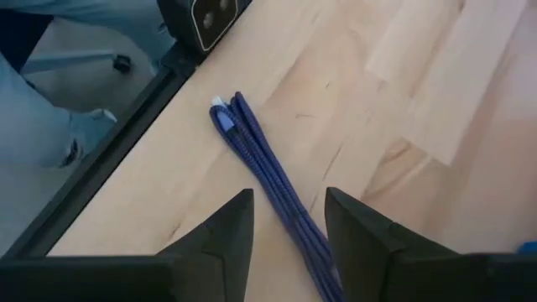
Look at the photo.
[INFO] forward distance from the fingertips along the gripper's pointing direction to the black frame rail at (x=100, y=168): 6.7 cm
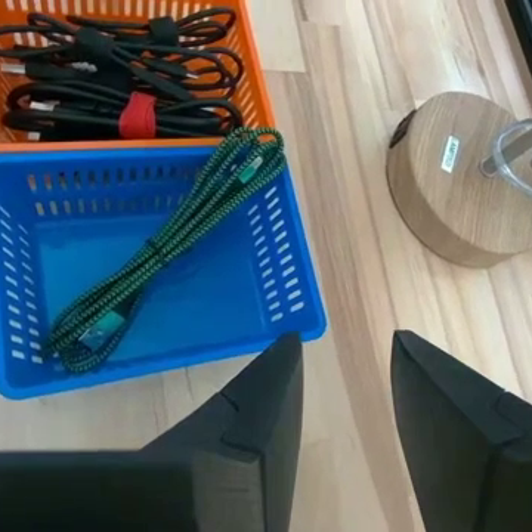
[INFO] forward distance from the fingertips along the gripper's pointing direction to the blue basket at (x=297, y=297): 14.9 cm
